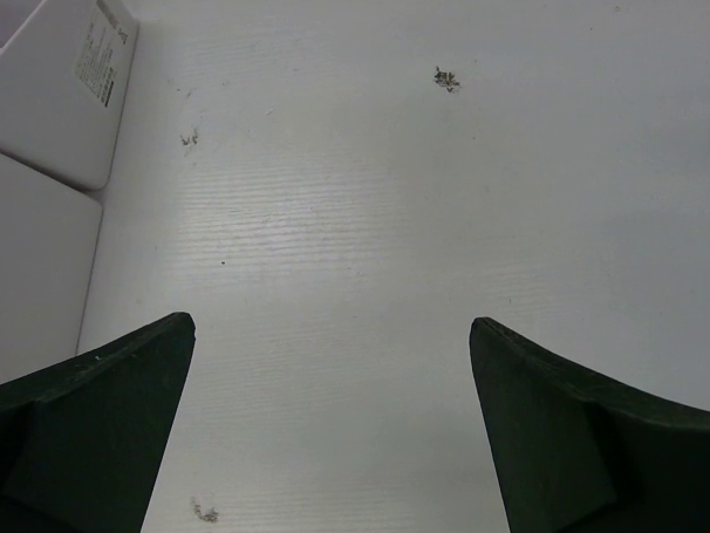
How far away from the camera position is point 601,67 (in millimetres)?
340

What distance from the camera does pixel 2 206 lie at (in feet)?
0.810

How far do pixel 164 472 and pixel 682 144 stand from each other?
0.436 m

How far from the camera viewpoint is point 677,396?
30.9cm

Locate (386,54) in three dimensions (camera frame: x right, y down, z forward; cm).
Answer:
(2.3, -16.1, 34.8)

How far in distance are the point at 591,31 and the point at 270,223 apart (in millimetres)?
279

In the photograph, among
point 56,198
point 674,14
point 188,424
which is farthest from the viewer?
point 674,14

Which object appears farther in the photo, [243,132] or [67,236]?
[243,132]

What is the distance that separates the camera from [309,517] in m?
0.308

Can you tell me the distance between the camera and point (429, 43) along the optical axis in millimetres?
348

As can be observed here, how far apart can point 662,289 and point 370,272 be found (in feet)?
0.665

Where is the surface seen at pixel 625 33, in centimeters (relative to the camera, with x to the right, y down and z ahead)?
(20.1, -17.3, 34.3)

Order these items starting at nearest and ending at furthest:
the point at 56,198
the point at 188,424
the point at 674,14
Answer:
1. the point at 56,198
2. the point at 188,424
3. the point at 674,14

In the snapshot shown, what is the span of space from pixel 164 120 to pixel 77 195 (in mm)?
86

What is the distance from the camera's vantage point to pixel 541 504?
94 mm

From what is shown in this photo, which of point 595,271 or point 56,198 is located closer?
point 56,198

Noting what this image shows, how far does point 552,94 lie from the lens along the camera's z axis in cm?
33.9

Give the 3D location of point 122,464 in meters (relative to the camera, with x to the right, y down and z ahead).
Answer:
(-0.053, 0.045, 0.102)

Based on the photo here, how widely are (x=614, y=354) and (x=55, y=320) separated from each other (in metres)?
0.380

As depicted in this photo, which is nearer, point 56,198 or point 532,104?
point 56,198

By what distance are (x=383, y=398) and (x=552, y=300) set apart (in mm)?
136

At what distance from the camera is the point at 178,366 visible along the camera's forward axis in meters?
0.136

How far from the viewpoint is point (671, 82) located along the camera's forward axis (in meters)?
0.337
